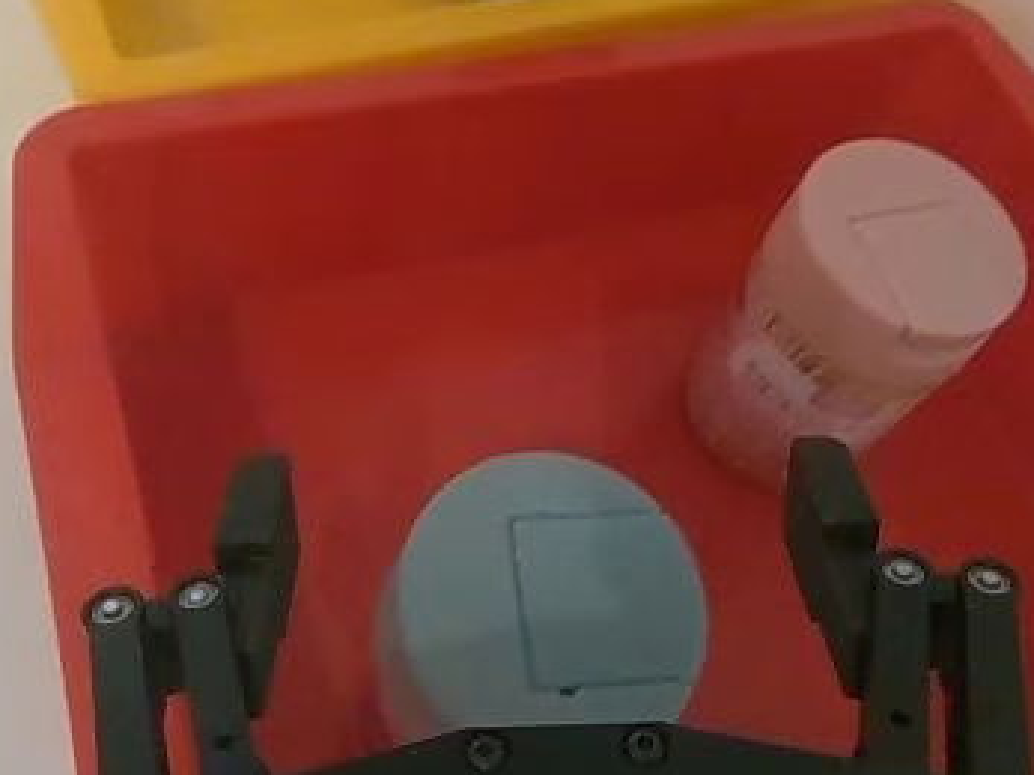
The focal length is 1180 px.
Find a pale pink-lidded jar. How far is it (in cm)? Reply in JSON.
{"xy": [862, 299], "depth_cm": 22.5}
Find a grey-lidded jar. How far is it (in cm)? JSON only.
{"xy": [534, 603], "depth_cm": 17.7}
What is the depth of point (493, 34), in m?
0.261
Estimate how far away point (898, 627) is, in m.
0.142
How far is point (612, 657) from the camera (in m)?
0.175
